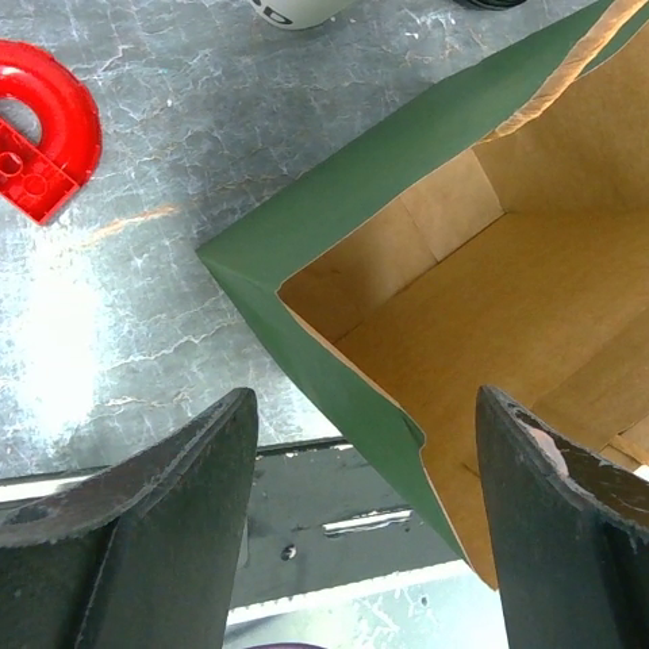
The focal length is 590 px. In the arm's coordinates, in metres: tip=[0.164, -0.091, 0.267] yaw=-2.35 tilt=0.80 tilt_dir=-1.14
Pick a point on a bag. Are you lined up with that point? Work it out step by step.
Bag: pixel (555, 257)
Spot straight below the gripper: (232, 300)
Gap right in the picture: about 0.161 m
Gap up in the picture: about 0.030 m
Picture right, in the arm's axes = (cos(yaw), sin(yaw)) = (cos(-2.35), sin(-2.35)) = (-0.703, -0.711)
Picture up, in the arm's axes = (-sin(yaw), cos(yaw)) = (0.711, -0.703)
Move = gap right * picture right + gap up * picture up = 0.161 * (-0.703, -0.711) + 0.030 * (0.711, -0.703) = (-0.092, -0.136) m
Goal = tip + move = (0.164, -0.091) + (-0.092, -0.136) = (0.072, -0.227) m
Distance to move = sqrt((-0.092)^2 + (-0.136)^2) = 0.164 m
Lined up (within 0.02 m)? 0.164 >= 0.02, so no
